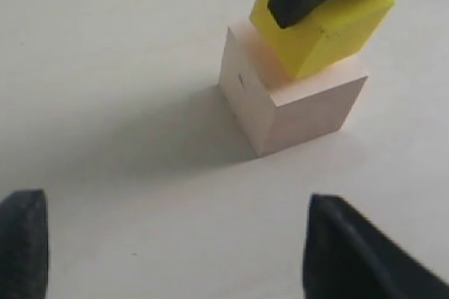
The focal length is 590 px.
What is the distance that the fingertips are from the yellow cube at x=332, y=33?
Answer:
Straight-line range from the fingertips to the yellow cube at x=332, y=33: 11.1 inches.
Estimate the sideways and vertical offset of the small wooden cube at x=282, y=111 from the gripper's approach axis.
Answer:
Aligning the claw with the small wooden cube at x=282, y=111 in the end effector's frame takes 2.9 inches to the right and 3.9 inches down.
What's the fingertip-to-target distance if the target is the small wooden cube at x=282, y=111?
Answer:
The distance separating the small wooden cube at x=282, y=111 from the fingertips is 12.4 inches.
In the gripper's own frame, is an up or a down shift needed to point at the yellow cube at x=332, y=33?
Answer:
For pointing at the yellow cube at x=332, y=33, the required vertical shift in the gripper frame is down.
